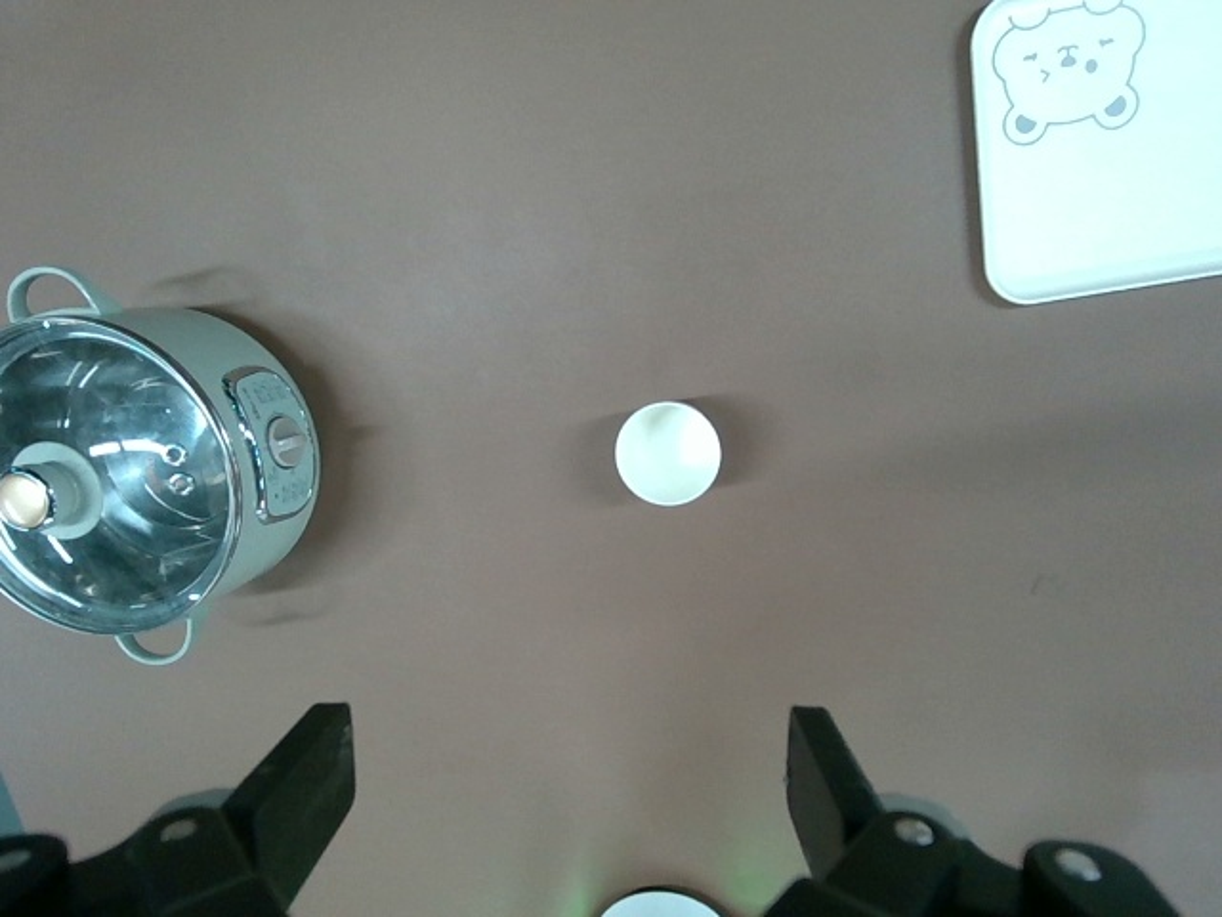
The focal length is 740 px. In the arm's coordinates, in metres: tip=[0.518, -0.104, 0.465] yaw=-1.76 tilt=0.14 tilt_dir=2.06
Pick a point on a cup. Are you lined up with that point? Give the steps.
Cup: at (669, 447)
Where the gripper would land: (662, 452)
Error right in the picture ~ 0.004 m
Error up in the picture ~ 0.004 m
Picture right, in the arm's axes = (cos(yaw), sin(yaw)) = (cos(-1.76), sin(-1.76)) = (-0.188, -0.982)
Picture up, in the arm's axes = (-sin(yaw), cos(yaw)) = (0.982, -0.188)
Move = error right * picture right + error up * picture up = 0.004 * (-0.188, -0.982) + 0.004 * (0.982, -0.188) = (0.003, -0.005) m
Target = tip + move = (0.518, -0.104) + (0.003, -0.005) = (0.521, -0.109) m
Distance to move = sqrt(0.003**2 + (-0.005)**2) = 0.006 m
Lined up (within 0.02 m)? 0.006 < 0.02, so yes
